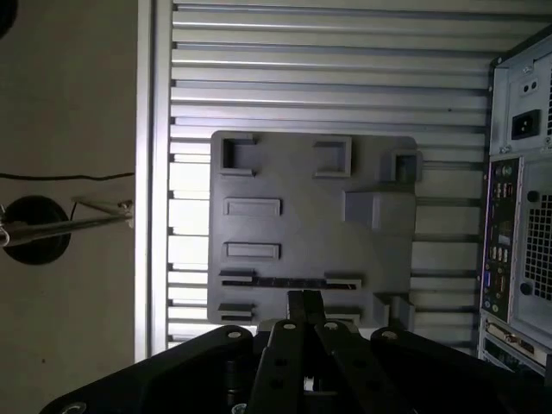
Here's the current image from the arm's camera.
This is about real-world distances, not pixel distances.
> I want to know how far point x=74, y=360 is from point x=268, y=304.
Approximately 44.9 in.
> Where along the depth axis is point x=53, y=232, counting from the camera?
Estimated at 21.2 in.
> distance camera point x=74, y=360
It's 45.9 in away.
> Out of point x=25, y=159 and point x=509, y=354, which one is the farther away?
Point x=25, y=159 lies farther out.
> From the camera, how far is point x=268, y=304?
I'd say 14.3 in.
